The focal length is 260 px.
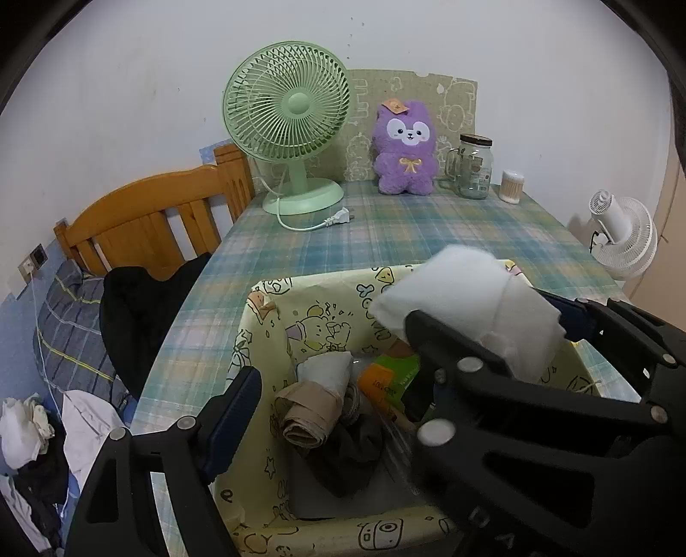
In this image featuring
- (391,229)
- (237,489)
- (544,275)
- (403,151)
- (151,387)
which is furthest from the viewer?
(403,151)

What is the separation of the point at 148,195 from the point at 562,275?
96.1 cm

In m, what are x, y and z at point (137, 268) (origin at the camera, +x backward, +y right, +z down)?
(-0.577, -0.596, -0.088)

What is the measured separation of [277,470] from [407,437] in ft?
0.273

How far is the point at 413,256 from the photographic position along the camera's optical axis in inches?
13.88

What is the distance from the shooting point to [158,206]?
0.577 metres

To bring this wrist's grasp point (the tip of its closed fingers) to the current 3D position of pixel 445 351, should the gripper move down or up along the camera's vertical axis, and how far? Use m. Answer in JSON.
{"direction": "up", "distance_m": 0.017}

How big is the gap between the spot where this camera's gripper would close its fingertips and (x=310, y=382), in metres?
0.037

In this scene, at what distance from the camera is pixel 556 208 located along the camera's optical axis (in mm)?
610

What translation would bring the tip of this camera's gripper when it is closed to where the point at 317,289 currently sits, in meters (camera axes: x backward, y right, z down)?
(-0.042, -0.018, -0.041)

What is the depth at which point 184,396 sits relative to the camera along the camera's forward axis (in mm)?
211

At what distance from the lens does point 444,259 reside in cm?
12.3

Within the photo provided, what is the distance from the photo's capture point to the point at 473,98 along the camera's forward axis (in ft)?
1.432

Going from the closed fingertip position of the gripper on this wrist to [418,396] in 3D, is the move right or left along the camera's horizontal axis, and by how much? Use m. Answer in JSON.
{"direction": "right", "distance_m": 0.042}

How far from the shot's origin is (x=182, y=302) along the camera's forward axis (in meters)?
0.640

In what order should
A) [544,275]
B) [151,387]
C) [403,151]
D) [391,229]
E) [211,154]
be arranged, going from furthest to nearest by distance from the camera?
[211,154]
[403,151]
[391,229]
[544,275]
[151,387]

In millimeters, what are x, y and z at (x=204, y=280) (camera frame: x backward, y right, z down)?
(-346, -207, -27)

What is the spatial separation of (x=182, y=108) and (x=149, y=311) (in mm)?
543

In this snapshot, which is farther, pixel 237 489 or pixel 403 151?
pixel 403 151

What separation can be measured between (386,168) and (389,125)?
0.320 ft

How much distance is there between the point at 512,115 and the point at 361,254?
0.577m

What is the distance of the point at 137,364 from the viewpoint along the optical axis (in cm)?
49.5

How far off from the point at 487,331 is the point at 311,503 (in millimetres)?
155

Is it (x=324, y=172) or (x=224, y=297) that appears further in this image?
(x=324, y=172)

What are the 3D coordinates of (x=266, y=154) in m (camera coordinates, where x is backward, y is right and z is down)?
(-0.364, -0.127, -0.232)

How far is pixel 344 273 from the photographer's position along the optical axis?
0.563ft

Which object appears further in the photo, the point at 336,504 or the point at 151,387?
the point at 151,387
